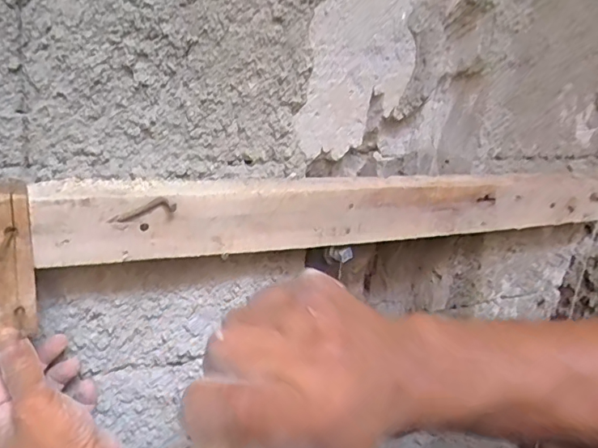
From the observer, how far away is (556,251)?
720 mm

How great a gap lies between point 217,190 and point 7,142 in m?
0.161

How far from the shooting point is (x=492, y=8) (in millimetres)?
527

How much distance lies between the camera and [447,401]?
0.264 metres

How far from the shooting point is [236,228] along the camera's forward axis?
16.64 inches

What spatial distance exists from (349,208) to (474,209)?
166 millimetres

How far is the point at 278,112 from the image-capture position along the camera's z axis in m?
0.446

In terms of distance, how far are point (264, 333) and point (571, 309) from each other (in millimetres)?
667

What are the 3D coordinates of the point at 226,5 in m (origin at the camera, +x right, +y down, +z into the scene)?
(-0.058, -0.176, 0.394)

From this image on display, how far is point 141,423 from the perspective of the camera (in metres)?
0.491

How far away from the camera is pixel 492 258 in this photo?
0.662m

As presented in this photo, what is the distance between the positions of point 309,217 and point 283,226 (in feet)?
0.088

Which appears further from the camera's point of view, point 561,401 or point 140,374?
point 140,374

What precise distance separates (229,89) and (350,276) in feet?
0.933

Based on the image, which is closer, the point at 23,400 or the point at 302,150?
the point at 23,400

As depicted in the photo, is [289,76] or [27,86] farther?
[289,76]

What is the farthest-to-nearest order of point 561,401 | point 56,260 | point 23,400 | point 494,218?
point 494,218, point 56,260, point 23,400, point 561,401

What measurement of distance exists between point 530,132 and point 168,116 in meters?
0.439

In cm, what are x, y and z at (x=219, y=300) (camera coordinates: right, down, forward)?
(-7.9, 7.6, 48.3)

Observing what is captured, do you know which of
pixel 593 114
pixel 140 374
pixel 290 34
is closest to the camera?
pixel 290 34

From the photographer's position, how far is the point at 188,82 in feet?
1.323

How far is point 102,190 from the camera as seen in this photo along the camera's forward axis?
0.369 metres

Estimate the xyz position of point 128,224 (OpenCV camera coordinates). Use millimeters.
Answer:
(-134, 0, 377)
